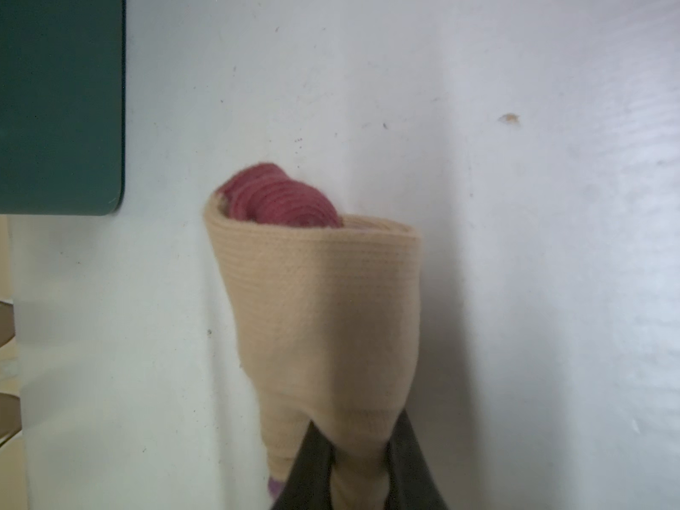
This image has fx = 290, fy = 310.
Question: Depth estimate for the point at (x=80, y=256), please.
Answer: 11.6 in.

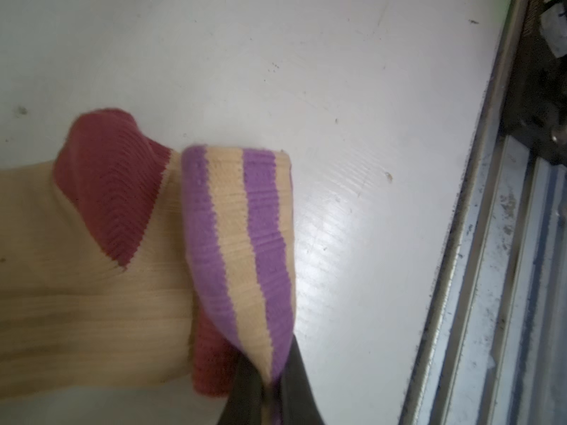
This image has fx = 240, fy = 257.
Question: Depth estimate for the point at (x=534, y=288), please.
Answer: 6.3 in.

